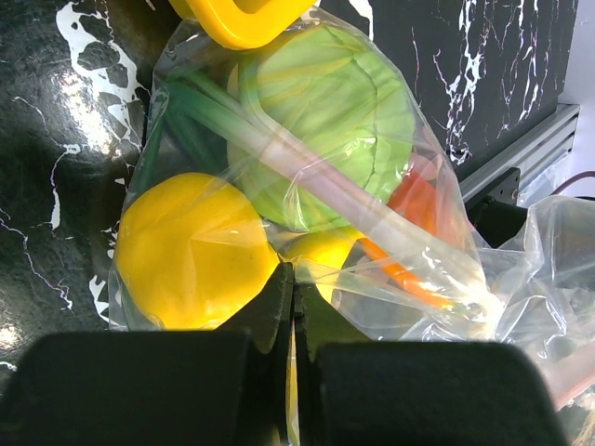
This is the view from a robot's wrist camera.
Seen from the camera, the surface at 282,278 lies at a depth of 12.1 centimeters.
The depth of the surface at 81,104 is 16.4 centimeters.
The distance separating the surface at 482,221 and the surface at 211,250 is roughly 36.5 centimeters.
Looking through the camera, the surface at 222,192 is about 14.8 centimeters away.
